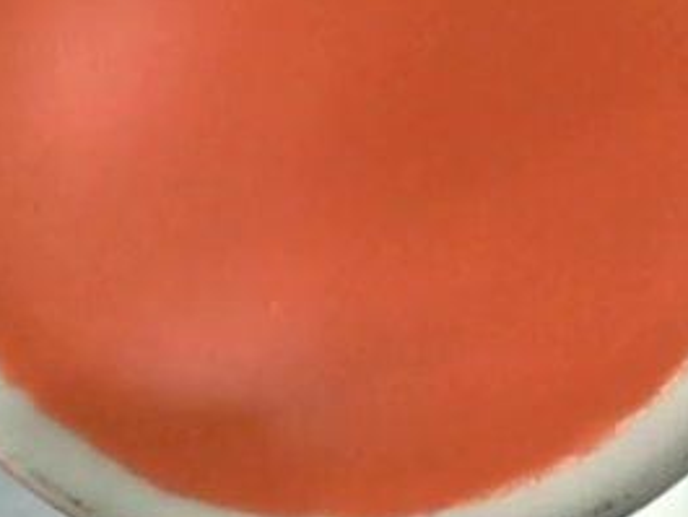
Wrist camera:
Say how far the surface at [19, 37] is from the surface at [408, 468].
Somewhere around 41 millimetres.

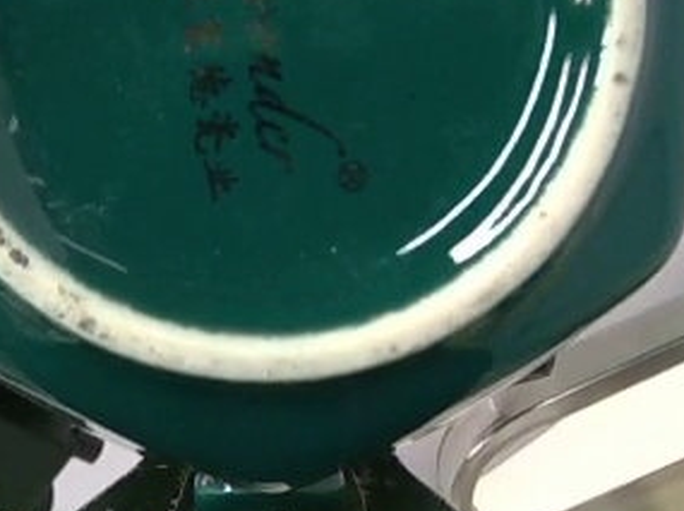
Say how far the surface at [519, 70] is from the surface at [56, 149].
Somewhere around 45 millimetres.

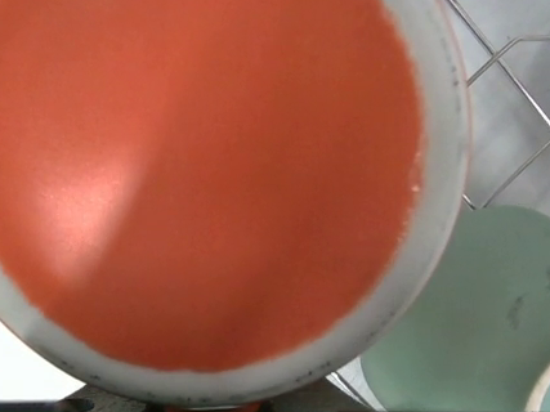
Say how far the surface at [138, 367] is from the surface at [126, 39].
Somewhere around 45 millimetres.

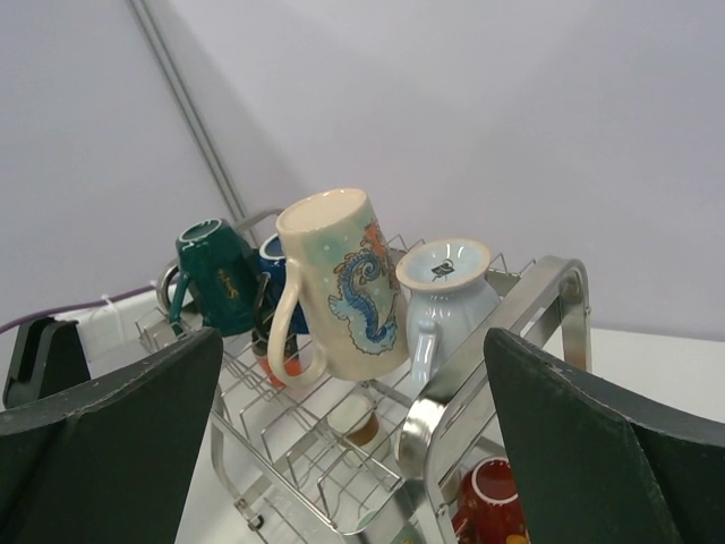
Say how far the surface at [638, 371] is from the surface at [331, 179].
Somewhere around 645 millimetres.

